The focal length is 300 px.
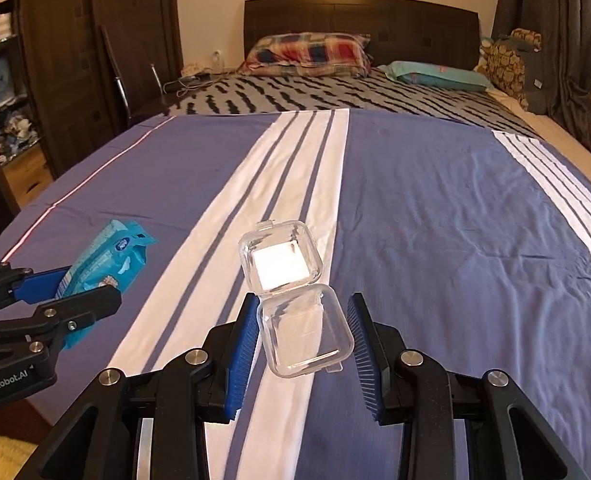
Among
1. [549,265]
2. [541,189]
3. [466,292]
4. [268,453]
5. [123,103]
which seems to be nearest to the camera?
[268,453]

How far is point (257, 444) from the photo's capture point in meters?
0.186

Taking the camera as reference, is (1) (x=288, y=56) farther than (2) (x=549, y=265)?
Yes

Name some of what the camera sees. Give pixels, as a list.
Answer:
- clear hinged box (292, 299)

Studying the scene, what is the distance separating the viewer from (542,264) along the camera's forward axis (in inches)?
12.12

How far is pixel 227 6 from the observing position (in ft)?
4.875

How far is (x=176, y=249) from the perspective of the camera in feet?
1.226

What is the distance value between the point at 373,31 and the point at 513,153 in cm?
127.1

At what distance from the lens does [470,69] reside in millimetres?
1347

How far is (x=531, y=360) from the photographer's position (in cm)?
20.4

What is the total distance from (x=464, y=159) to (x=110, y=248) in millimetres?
641

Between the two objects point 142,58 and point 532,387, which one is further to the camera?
point 142,58

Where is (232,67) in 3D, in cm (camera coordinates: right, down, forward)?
(-43.7, -118.6, 176.1)

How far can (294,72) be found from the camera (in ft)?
4.300

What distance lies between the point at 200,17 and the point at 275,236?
7.209 ft

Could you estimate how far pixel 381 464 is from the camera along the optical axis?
0.543 ft

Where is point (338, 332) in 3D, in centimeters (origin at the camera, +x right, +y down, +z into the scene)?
(1.8, 3.9, 12.1)

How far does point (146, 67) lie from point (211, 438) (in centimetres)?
194.3
